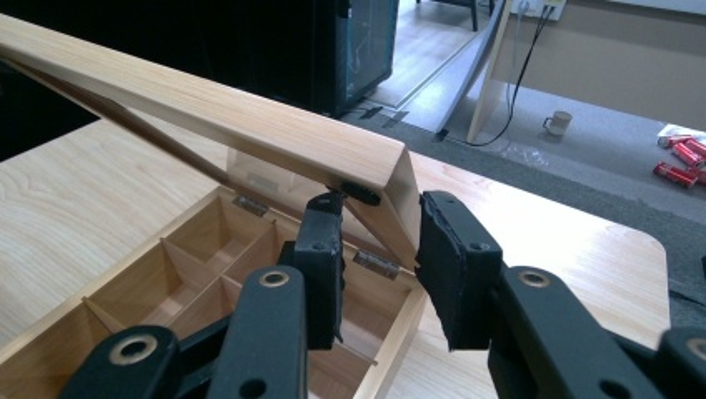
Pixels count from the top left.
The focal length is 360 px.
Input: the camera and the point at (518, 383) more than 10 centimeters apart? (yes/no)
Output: no
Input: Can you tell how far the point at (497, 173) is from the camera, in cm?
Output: 158.8 centimeters
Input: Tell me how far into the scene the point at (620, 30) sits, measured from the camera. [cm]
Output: 123.0 centimeters
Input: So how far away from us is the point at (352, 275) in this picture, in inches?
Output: 12.4 inches
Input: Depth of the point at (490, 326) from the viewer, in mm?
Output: 75 millimeters
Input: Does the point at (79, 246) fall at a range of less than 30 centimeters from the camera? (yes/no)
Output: no
